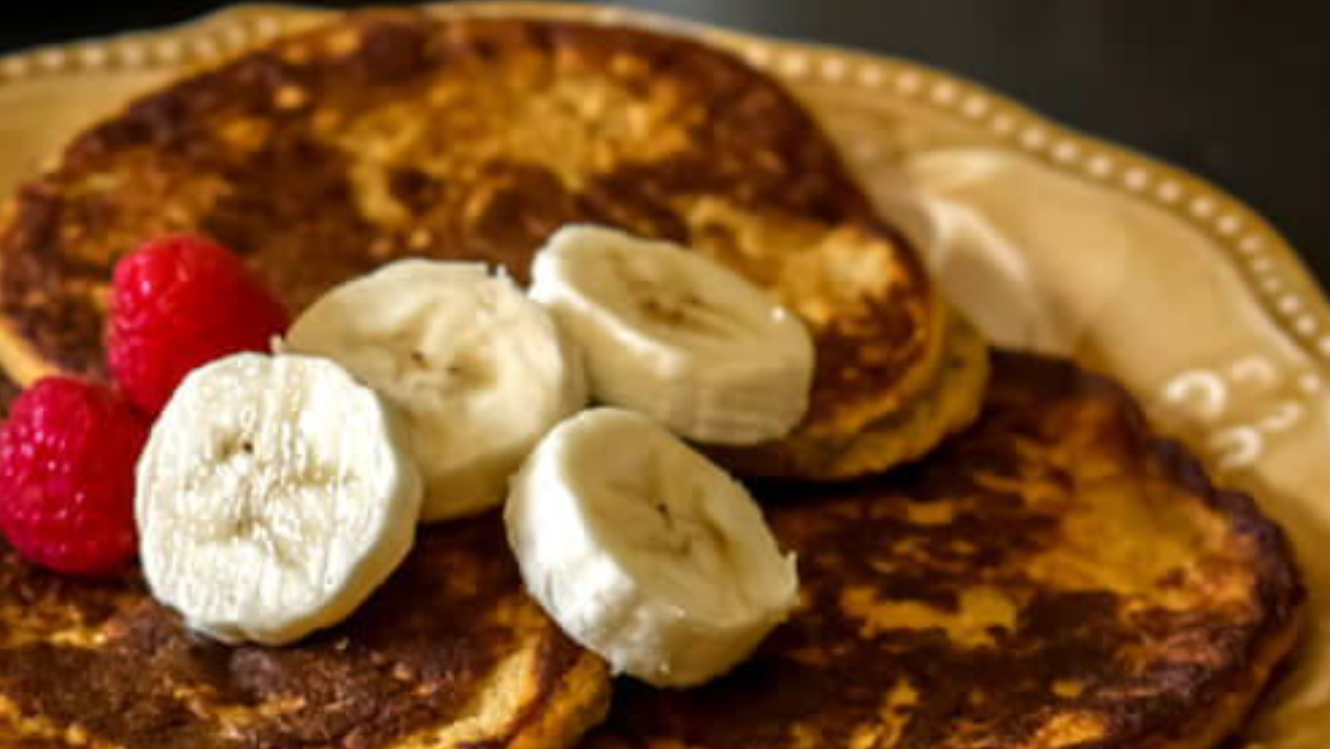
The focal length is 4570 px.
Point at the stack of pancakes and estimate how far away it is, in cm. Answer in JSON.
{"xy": [450, 682], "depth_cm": 47.7}
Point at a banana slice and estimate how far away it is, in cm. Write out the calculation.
Location: (450, 369)
Edge pixels: (352, 279), (533, 444)
Size in the image = √((533 - 352)² + (444 - 279)²) = 245 px
Physical size ≈ 2.7 cm
Distance = focal length × physical size / size in the image = 4570 × 2.7 / 245 = 50.4 cm
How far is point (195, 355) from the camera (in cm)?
50.8
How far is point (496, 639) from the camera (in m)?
0.48
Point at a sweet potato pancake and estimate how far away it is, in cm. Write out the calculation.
Location: (498, 190)
Edge pixels: (68, 150), (920, 263)
Size in the image = √((920 - 68)² + (263 - 150)²) = 859 px
Physical size ≈ 10.4 cm
Distance = focal length × physical size / size in the image = 4570 × 10.4 / 859 = 55.3 cm
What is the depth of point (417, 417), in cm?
49.4
